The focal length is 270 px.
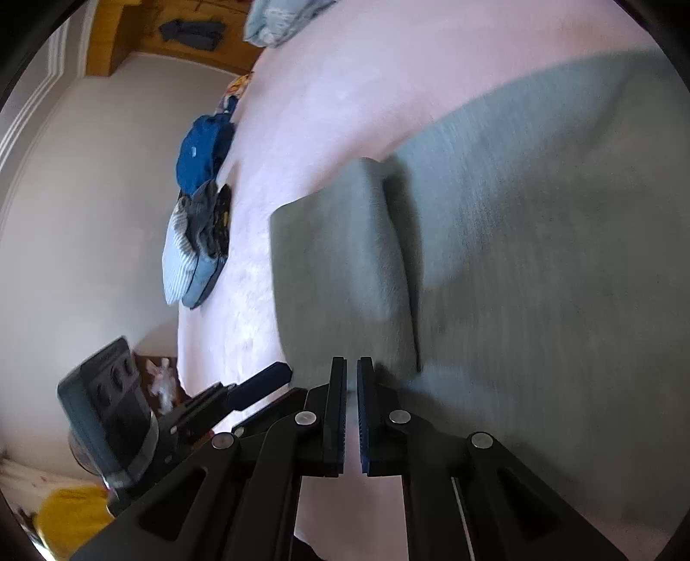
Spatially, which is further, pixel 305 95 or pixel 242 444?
pixel 305 95

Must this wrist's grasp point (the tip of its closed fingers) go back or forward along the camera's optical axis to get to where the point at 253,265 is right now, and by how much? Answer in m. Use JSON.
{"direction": "forward", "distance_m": 0.207}

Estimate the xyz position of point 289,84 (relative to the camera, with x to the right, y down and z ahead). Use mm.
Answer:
(-107, -394, 375)

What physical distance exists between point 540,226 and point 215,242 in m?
0.478

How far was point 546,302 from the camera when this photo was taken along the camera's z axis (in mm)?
80

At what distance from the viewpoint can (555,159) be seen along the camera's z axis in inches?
3.03

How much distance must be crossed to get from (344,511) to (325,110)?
0.386m

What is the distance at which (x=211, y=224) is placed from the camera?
0.437 meters

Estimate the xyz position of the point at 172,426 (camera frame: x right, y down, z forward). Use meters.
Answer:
(-0.103, 0.077, 0.120)

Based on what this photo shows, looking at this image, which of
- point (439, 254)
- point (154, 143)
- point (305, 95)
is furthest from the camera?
point (154, 143)

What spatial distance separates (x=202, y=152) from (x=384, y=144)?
71.5cm

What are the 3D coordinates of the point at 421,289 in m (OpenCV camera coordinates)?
(0.036, -0.003, 0.125)

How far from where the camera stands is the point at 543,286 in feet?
0.272

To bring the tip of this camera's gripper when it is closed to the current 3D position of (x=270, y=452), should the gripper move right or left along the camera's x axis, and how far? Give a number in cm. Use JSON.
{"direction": "left", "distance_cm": 2.2}

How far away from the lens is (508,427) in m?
0.082

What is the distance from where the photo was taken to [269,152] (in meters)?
0.368

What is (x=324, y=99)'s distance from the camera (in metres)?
0.253

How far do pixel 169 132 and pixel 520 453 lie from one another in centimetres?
225.7

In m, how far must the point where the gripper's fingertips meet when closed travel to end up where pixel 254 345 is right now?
0.208

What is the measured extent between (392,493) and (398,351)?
0.096 meters

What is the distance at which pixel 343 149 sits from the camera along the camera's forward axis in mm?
211

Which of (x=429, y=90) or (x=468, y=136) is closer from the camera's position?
(x=468, y=136)

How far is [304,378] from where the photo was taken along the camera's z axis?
0.170 m

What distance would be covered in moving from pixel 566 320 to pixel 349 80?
292 mm

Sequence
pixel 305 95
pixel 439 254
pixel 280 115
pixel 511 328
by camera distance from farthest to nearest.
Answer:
pixel 280 115
pixel 305 95
pixel 439 254
pixel 511 328

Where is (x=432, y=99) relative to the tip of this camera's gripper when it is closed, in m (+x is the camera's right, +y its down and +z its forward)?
(0.057, -0.170, 0.009)

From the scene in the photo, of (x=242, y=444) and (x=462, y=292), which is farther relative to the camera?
(x=462, y=292)
